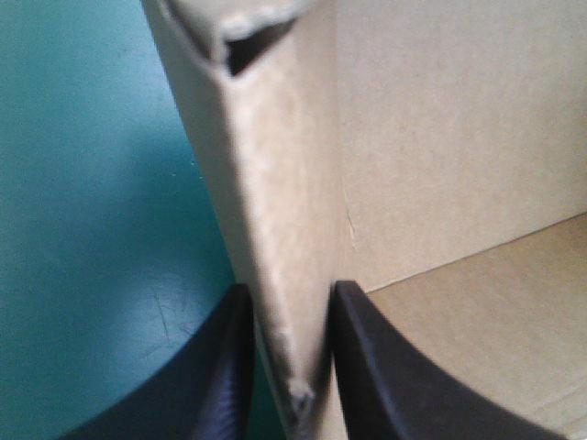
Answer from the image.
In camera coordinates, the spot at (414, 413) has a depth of 6.3 centimetres.
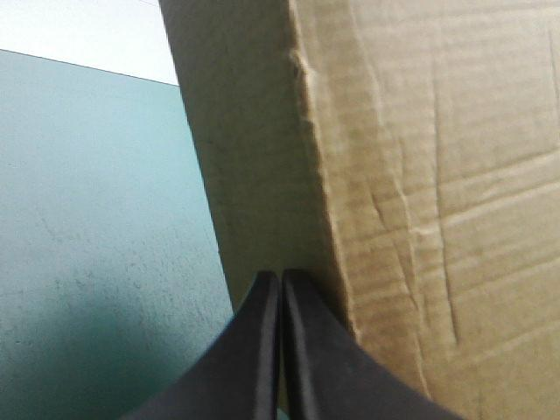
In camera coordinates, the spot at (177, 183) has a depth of 59.9 centimetres.
